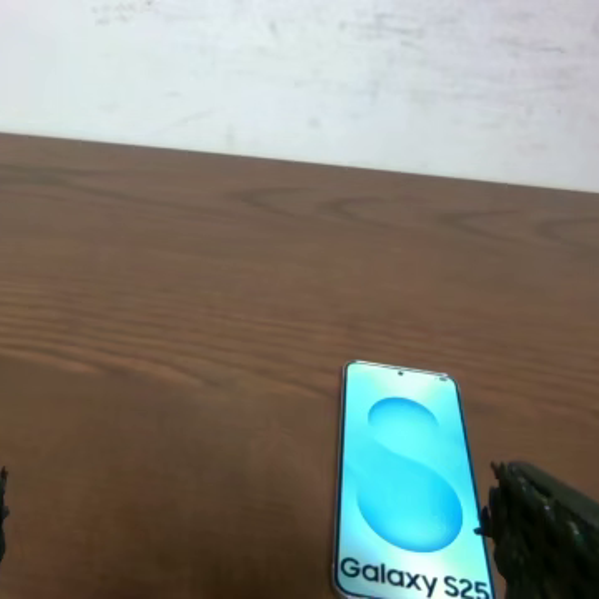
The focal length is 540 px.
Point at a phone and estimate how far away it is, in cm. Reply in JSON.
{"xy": [410, 546], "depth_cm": 24.3}
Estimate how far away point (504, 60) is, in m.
0.524
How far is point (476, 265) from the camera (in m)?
0.456
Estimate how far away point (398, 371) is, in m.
0.333
